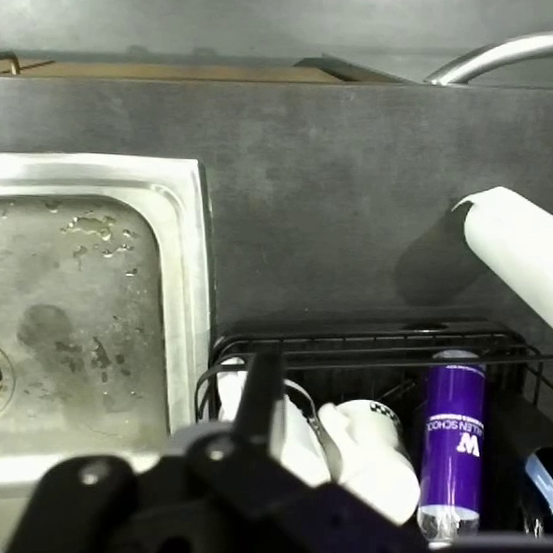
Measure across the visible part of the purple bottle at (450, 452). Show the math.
Actual size ~ 4.6 cm
Opposite edges: (423, 452), (483, 453)
Apparent size = sqrt((483 - 423)**2 + (453 - 452)**2) = 60 px
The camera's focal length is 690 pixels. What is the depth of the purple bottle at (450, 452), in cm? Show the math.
Depth = focal length * actual size / apparent size = 690 * 4.6 / 60 = 52.9 cm
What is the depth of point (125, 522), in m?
0.101
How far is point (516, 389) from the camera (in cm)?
62.0
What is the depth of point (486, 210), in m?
0.583
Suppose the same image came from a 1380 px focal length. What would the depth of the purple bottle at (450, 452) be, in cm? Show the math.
Depth = focal length * actual size / apparent size = 1380 * 4.6 / 60 = 105.8 cm
